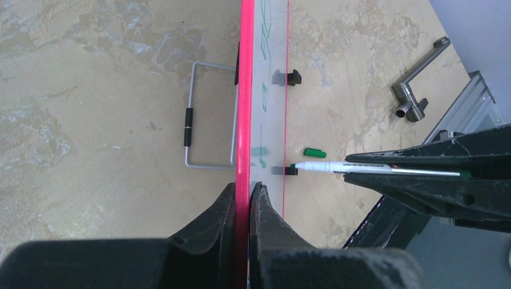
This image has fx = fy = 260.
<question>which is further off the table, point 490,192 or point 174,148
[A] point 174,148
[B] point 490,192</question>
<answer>[B] point 490,192</answer>
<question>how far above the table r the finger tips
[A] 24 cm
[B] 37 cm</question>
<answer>[A] 24 cm</answer>
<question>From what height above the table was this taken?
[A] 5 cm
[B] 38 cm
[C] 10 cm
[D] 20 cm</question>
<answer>[B] 38 cm</answer>
